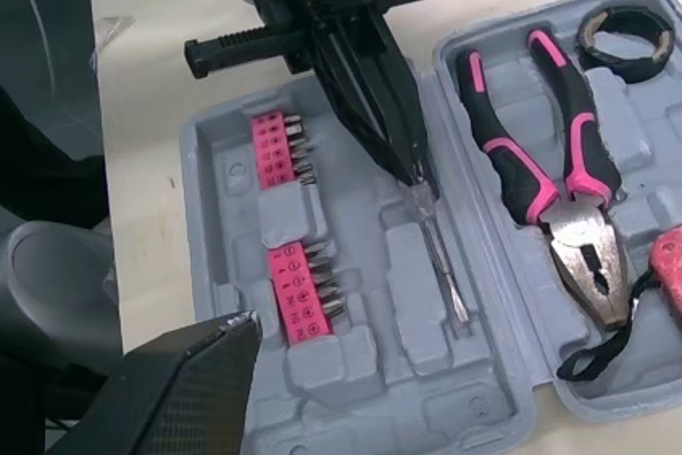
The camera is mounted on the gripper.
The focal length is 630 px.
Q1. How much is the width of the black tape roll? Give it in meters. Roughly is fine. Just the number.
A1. 0.04

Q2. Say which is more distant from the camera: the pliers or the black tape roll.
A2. black tape roll

